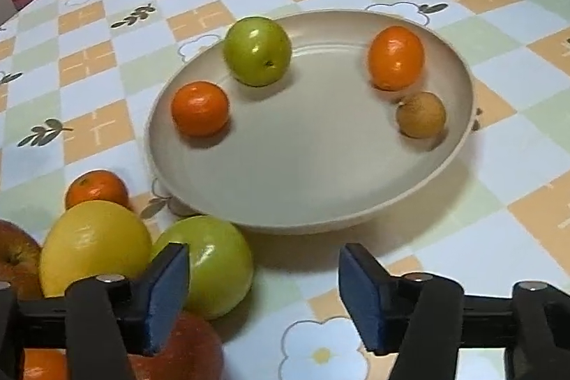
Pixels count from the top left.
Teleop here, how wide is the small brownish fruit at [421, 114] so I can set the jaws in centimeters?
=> 2.8
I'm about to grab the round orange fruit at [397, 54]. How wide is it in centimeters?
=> 3.6
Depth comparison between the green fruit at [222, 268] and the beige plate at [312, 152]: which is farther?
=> beige plate
